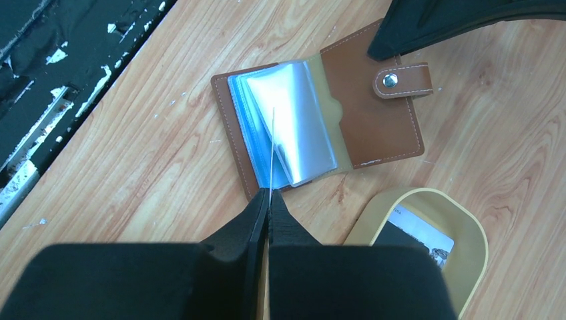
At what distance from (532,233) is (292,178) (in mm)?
274

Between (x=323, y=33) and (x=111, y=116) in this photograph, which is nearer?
(x=111, y=116)

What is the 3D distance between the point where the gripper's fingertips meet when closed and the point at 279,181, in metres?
0.08

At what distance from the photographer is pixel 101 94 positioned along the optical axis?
0.22 meters

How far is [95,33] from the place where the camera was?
0.22m

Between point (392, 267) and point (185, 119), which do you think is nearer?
point (392, 267)

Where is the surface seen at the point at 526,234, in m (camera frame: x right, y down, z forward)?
(0.256, 0.079, 0.296)

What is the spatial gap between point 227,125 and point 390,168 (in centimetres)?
15.3

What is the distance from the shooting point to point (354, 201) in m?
0.26

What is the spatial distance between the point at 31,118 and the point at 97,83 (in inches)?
2.05

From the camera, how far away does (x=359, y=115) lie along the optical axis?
0.23m

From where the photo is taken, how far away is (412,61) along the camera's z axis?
0.897ft

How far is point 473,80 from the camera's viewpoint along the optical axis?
0.943ft

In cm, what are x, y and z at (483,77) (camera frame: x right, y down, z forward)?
(20.7, -8.3, 29.0)

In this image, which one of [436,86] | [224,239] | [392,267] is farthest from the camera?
[436,86]

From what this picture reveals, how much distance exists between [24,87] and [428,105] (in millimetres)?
337

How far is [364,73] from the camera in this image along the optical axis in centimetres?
21.8

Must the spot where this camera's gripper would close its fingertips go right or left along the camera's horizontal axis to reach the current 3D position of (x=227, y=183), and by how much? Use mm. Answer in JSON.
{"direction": "left", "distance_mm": 38}

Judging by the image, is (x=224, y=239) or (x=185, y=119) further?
(x=185, y=119)

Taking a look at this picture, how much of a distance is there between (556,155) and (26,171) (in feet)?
1.62

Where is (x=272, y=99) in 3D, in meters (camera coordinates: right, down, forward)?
(-0.006, -0.046, 0.225)

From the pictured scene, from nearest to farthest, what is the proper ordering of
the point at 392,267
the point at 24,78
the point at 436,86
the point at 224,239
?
the point at 392,267 < the point at 224,239 < the point at 24,78 < the point at 436,86

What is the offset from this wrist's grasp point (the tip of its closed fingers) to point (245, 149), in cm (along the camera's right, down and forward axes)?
(-2.2, -2.7, 8.3)

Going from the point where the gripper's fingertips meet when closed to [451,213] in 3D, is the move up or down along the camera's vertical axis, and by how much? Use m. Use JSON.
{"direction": "down", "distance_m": 0.028}

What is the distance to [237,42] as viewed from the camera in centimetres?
24.0

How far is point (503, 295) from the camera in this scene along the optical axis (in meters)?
0.29

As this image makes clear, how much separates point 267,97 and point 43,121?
0.17 m
